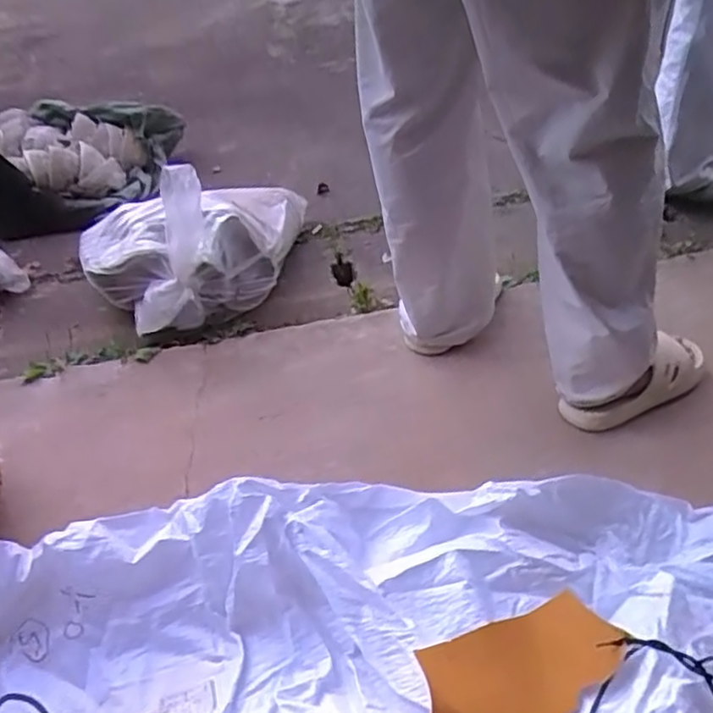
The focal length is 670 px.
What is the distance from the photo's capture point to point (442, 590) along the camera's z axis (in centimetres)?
79.0

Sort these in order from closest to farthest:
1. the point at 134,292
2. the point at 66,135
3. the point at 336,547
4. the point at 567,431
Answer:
the point at 336,547
the point at 567,431
the point at 134,292
the point at 66,135

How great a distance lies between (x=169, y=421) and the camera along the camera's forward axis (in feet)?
3.799

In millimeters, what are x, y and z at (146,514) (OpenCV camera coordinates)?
(-278, 209, 881)

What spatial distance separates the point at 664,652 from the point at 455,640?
8.24 inches

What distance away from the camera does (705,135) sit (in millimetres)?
1600

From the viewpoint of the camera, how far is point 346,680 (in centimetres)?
76.9

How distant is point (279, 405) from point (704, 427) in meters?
0.698

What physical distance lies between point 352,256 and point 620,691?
1.149 metres

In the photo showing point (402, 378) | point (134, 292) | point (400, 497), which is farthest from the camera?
point (134, 292)

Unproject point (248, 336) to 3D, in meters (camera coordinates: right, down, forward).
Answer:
(-0.215, -0.040, 1.327)

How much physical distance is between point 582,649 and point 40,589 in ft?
2.100

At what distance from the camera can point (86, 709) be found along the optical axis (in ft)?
2.494

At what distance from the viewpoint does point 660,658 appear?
2.167 feet

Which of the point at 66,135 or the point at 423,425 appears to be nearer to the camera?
the point at 423,425

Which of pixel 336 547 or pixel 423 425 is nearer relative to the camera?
pixel 336 547

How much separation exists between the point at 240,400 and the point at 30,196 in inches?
38.20

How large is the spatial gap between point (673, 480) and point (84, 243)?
4.014ft

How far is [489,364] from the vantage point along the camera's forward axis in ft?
3.953

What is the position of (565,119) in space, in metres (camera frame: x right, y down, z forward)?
(0.271, -0.308, 0.864)

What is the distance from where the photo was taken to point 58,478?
1.063 meters

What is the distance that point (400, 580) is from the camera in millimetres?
813
